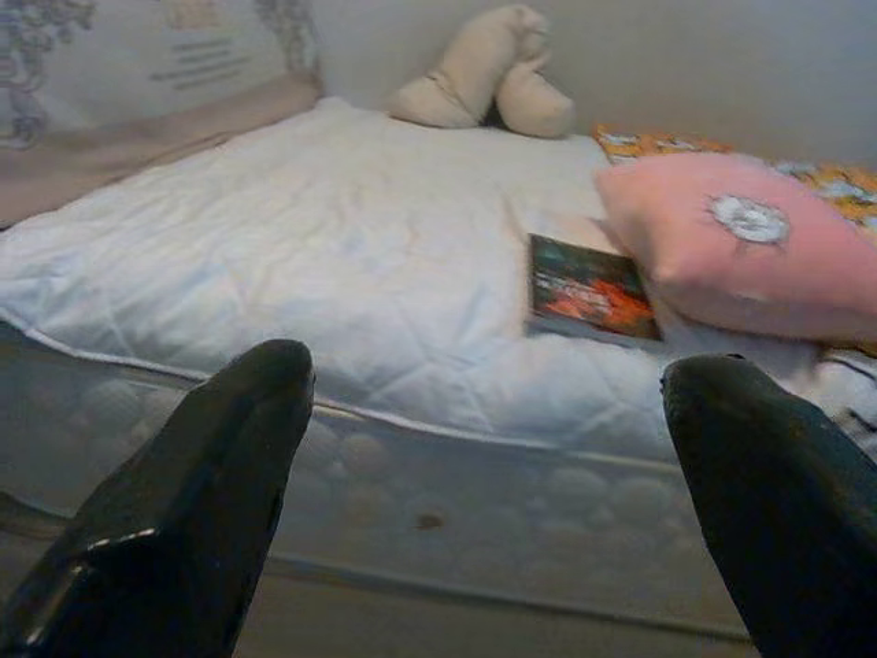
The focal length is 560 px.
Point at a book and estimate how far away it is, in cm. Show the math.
Location: (585, 291)
Opposite edges: (529, 281), (650, 303)
Apparent size = √((650 − 529)² + (303 − 281)²) = 123 px
True size ≈ 13.6 cm
Depth = focal length × true size / apparent size = 560 × 13.6 / 123 = 61.9 cm
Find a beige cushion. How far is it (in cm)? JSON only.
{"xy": [147, 82], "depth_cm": 90.9}
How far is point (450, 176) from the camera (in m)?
0.99
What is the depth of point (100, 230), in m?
0.62
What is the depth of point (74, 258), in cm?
56.9
